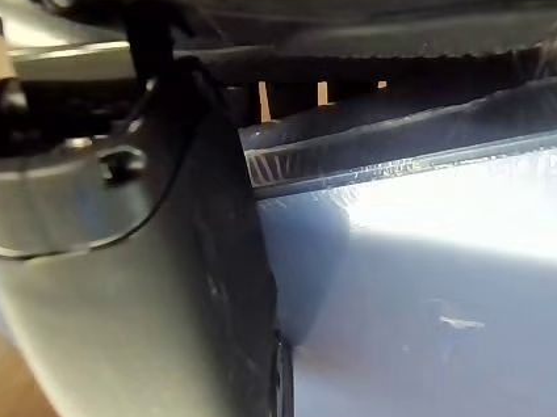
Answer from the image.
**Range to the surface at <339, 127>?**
Maybe 89 mm.

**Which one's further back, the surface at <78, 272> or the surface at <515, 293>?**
The surface at <515, 293>, I'd say.

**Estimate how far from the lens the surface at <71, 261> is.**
Roughly 64 mm from the viewpoint.

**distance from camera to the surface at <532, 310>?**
I'd estimate 94 mm.

